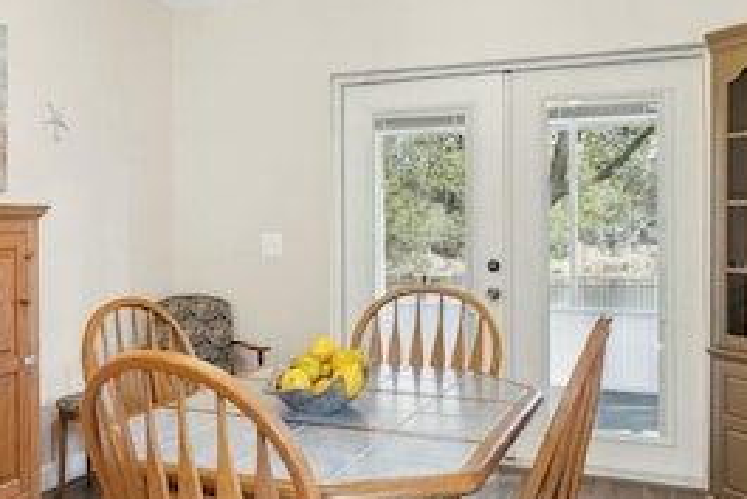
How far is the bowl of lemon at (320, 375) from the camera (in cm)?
221.1
